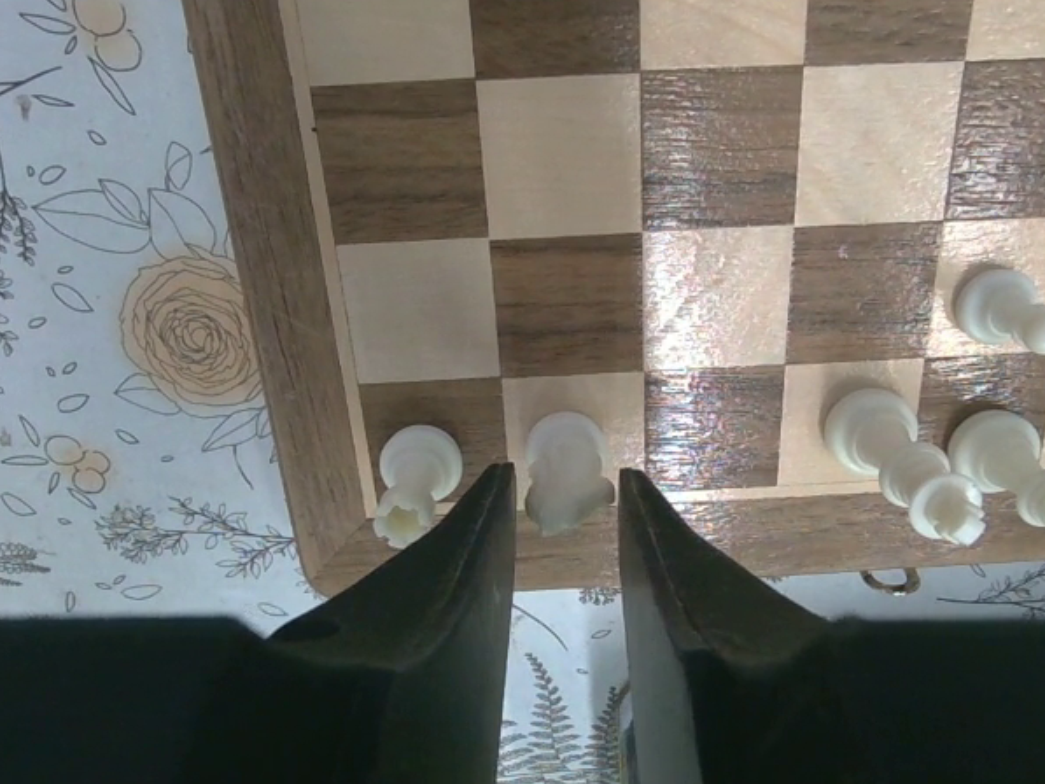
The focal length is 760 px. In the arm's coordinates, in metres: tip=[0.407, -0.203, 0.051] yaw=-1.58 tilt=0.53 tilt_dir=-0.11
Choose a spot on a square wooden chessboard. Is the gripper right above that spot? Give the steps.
Square wooden chessboard: at (683, 165)
Going straight down, the gripper lands at: (568, 460)
Error right in the image ≈ 0.022 m
Error up in the image ≈ 0.059 m
Image right, in the arm's axes = (cos(yaw), sin(yaw)) = (cos(-1.58), sin(-1.58)) = (-0.009, -1.000)
Image up, in the arm's axes = (-sin(yaw), cos(yaw)) = (1.000, -0.009)
Move = error right × image right + error up × image up = 0.022 × (-0.009, -1.000) + 0.059 × (1.000, -0.009) = (0.059, -0.023) m
Target = tip + move = (0.407, -0.203) + (0.059, -0.023) = (0.466, -0.226) m
Length of the move = √(0.059² + (-0.023)²) = 0.063 m
Lined up (within 0.02 m)? 0.063 ≥ 0.02, so no
